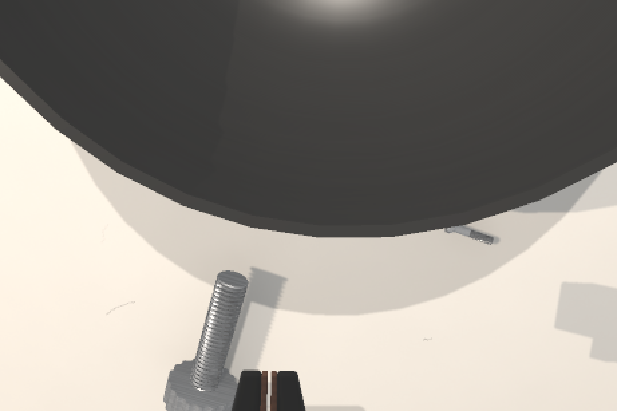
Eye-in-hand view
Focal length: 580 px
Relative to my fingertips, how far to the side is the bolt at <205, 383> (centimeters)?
left: 2.6 cm
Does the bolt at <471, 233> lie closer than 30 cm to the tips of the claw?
yes
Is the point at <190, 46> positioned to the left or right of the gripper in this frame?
left
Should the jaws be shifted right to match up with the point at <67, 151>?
no
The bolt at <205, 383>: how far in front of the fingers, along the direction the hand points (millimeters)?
98 mm
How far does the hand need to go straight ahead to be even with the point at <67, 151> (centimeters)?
11.3 cm
